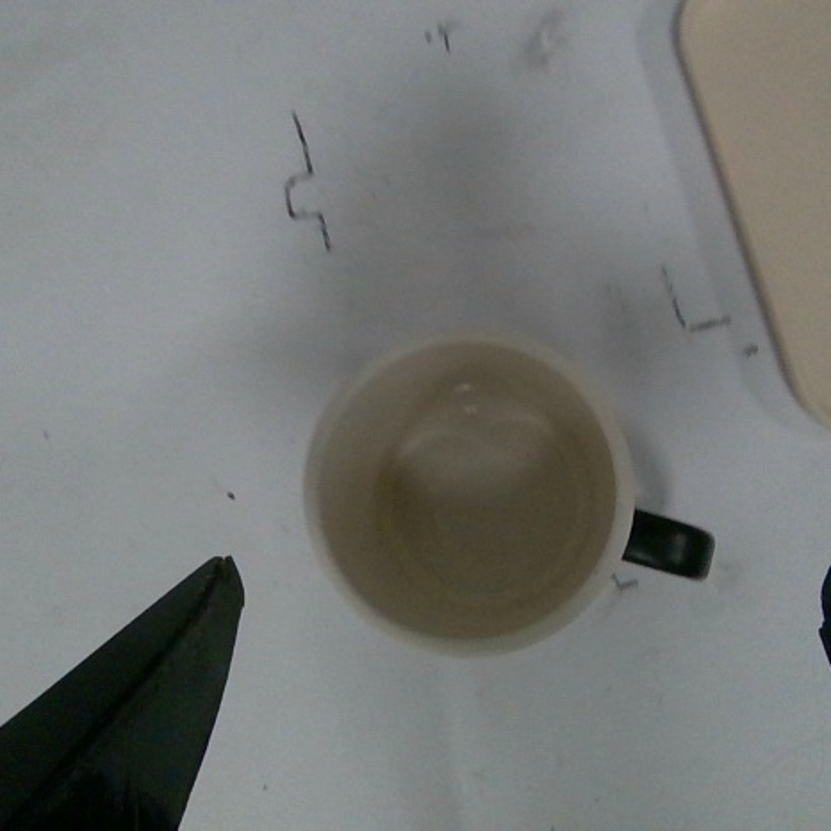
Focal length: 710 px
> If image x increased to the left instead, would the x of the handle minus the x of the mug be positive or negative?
negative
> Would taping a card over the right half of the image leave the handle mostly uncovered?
no
